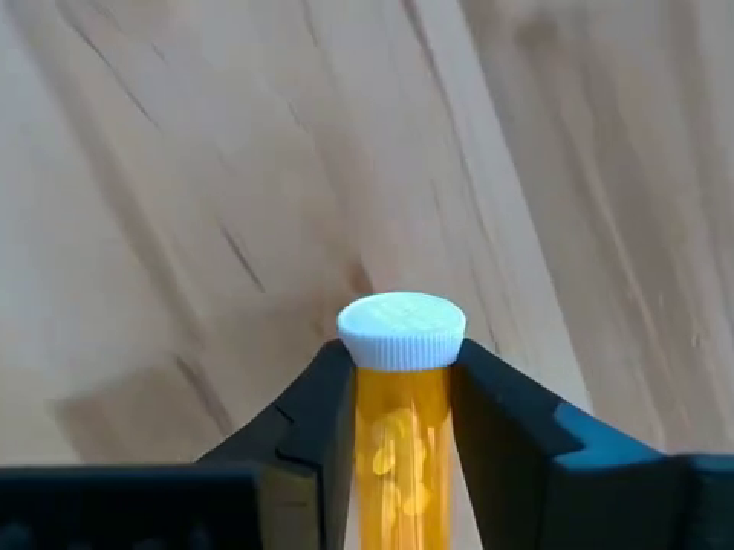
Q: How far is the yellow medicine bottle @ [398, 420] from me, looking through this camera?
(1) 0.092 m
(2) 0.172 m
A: (1)
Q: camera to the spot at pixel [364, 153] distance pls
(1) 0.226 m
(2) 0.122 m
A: (2)
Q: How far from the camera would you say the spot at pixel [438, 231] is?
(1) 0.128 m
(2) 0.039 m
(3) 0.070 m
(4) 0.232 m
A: (1)
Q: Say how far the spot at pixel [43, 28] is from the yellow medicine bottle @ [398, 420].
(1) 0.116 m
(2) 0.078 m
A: (1)
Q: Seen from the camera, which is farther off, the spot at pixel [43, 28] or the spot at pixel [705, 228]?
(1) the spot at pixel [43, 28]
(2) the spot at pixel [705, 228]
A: (2)
